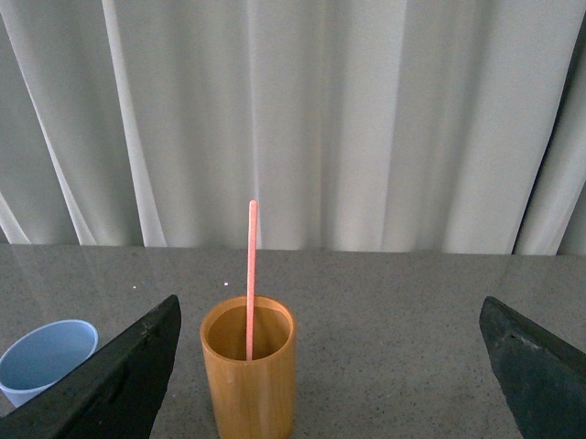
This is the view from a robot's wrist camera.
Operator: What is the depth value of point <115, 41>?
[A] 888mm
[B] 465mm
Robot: B
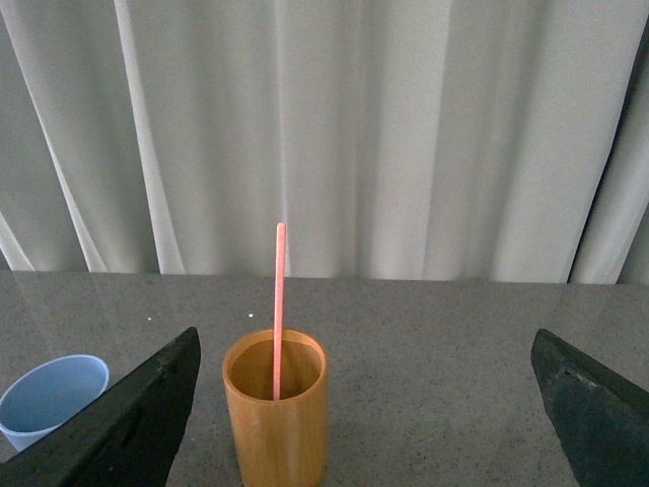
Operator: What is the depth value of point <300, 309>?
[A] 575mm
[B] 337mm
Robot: A
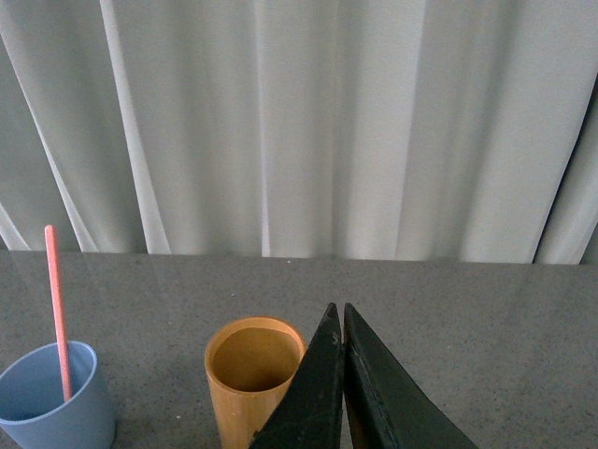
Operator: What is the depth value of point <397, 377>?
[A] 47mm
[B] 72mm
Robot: B
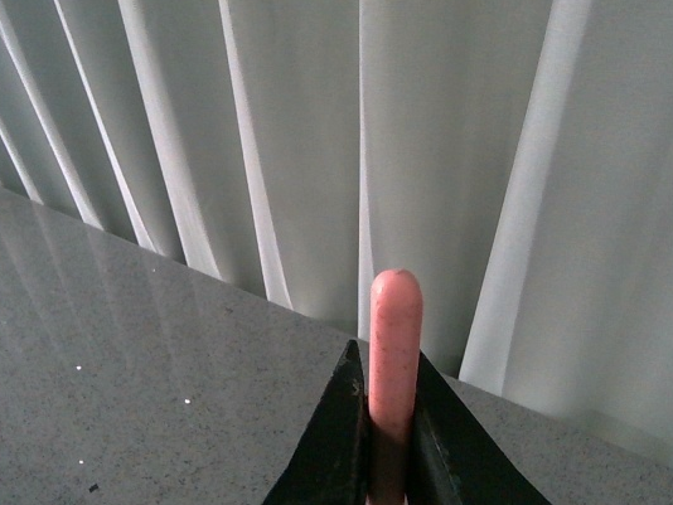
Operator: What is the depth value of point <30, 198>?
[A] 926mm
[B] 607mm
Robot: A
